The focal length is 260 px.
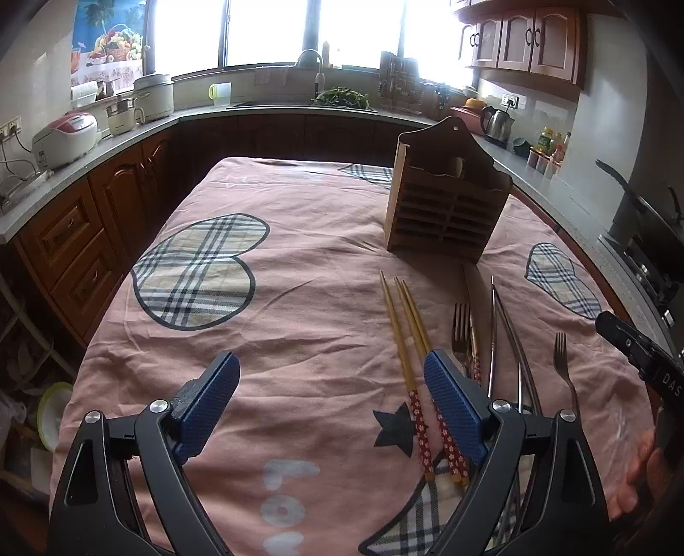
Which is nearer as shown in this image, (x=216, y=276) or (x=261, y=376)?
(x=261, y=376)

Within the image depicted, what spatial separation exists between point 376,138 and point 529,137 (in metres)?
0.923

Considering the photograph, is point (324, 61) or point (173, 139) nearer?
point (173, 139)

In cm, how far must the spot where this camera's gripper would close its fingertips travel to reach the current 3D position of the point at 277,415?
8.2

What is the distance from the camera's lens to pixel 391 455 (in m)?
0.156

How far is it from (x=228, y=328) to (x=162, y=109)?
159.4 cm

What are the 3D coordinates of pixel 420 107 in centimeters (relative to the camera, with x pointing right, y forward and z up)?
(58.4, 136.1, 111.3)

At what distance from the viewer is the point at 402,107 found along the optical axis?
4.475ft

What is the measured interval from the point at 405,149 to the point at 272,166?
0.362m

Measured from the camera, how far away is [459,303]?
0.904 feet

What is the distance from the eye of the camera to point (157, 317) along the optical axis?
0.218m

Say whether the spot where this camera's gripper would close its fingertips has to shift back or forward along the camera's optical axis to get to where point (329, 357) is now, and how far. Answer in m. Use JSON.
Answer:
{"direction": "forward", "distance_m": 0.081}

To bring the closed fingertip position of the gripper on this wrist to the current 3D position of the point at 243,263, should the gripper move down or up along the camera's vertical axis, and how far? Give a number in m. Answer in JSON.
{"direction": "up", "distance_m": 0.054}

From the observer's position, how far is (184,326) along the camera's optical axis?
0.711ft

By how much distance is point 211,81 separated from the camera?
1.333 meters

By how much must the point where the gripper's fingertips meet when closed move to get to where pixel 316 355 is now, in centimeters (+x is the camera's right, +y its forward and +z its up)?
(-1.0, 8.2, -2.7)

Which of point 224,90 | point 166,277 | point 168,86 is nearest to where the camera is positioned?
point 166,277

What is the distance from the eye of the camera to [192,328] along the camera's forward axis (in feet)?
0.708

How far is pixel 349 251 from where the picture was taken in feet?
1.064

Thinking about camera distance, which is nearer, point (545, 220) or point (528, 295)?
point (528, 295)

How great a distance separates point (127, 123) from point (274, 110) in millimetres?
799

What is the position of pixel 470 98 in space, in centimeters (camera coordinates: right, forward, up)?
(95.9, 127.9, 123.3)

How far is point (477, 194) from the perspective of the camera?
27.1 cm

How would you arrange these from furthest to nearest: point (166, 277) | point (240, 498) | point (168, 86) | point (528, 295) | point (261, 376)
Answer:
point (168, 86)
point (528, 295)
point (166, 277)
point (261, 376)
point (240, 498)

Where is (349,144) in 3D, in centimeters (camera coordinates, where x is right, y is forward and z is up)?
(10.5, 122.4, 69.7)

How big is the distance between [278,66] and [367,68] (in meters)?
0.606

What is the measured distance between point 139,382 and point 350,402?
6.96 inches
